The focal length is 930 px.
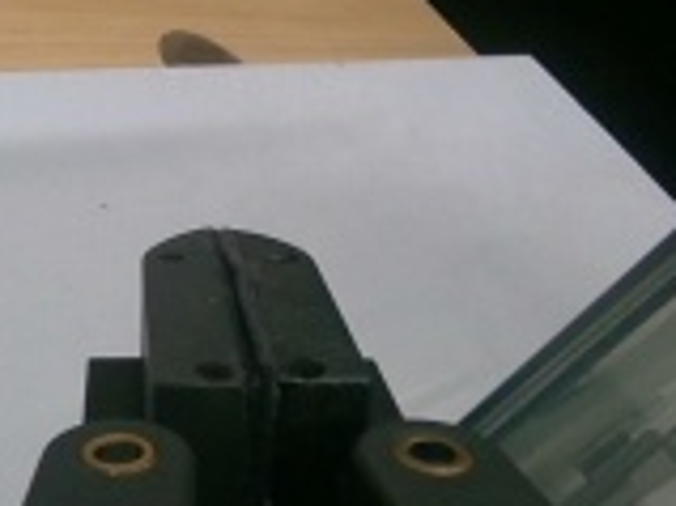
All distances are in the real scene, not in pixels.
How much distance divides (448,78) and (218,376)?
39.4cm

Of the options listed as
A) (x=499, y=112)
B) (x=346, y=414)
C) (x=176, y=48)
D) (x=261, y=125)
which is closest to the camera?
(x=346, y=414)

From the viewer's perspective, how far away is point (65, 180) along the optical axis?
24.1 centimetres

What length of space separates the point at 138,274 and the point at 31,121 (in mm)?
56

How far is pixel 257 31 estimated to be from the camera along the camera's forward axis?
427 mm

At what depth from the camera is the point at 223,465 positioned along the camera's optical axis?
0.267 feet

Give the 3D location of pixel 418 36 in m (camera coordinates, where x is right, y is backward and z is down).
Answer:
(0.041, -0.544, -0.120)

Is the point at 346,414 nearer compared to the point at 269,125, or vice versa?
the point at 346,414

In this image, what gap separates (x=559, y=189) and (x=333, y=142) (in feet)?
0.46

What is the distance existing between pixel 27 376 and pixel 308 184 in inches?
5.86

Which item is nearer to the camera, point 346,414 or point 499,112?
point 346,414

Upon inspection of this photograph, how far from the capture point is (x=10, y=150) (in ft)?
0.77

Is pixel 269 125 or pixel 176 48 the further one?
pixel 176 48

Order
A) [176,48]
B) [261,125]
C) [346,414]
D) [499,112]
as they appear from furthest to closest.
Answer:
[499,112], [176,48], [261,125], [346,414]

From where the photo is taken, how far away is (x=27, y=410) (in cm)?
18.4

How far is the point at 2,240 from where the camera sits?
8.30 inches

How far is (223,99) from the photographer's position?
32.2 cm

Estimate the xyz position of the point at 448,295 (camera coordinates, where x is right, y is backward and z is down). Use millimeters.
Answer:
(35, -327, 15)

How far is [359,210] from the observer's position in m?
0.33

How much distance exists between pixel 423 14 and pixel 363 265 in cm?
29.8

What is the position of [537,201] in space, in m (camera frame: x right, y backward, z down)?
(0.082, -0.425, -0.021)

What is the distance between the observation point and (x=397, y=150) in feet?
1.24

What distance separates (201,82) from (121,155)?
0.219 feet
